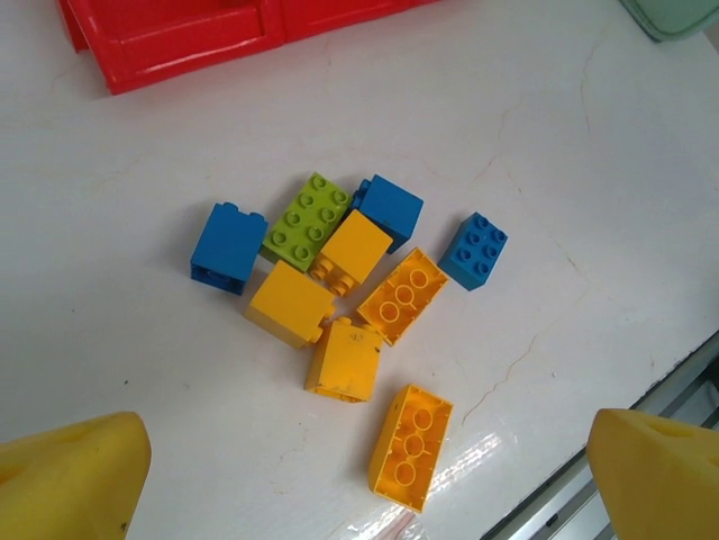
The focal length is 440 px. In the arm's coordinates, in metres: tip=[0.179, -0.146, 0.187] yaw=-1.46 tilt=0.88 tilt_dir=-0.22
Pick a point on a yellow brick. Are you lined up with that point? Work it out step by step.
Yellow brick: pixel (406, 456)
Where the gripper would land if lowered straight down: (258, 438)
Error right in the picture ≈ 0.082 m
Error up in the picture ≈ -0.011 m
Picture right, in the arm's axes = (cos(yaw), sin(yaw)) = (cos(-1.46), sin(-1.46)) = (0.111, -0.994)
Picture up, in the arm's axes = (-sin(yaw), cos(yaw)) = (0.994, 0.111)
Move = error right × picture right + error up × picture up = 0.082 × (0.111, -0.994) + (-0.011) × (0.994, 0.111) = (-0.002, -0.083) m
New position = tip + move = (0.179, -0.146) + (-0.002, -0.083) = (0.177, -0.229) m
Length of the move = √((-0.002)² + (-0.083)²) = 0.083 m
Lined up (within 0.02 m)? 0.083 ≥ 0.02, so no
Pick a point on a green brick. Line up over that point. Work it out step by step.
Green brick: pixel (306, 225)
Where the gripper would land if lowered straight down: (258, 438)
Error right in the picture ≈ 0.019 m
Error up in the picture ≈ 0.124 m
Picture right, in the arm's axes = (cos(yaw), sin(yaw)) = (cos(-1.46), sin(-1.46)) = (0.111, -0.994)
Picture up, in the arm's axes = (-sin(yaw), cos(yaw)) = (0.994, 0.111)
Move = error right × picture right + error up × picture up = 0.019 × (0.111, -0.994) + 0.124 × (0.994, 0.111) = (0.125, -0.005) m
New position = tip + move = (0.179, -0.146) + (0.125, -0.005) = (0.304, -0.151) m
Length of the move = √(0.125² + (-0.005)²) = 0.125 m
Lined up already (within 0.02 m)? 0.125 ≥ 0.02, so no
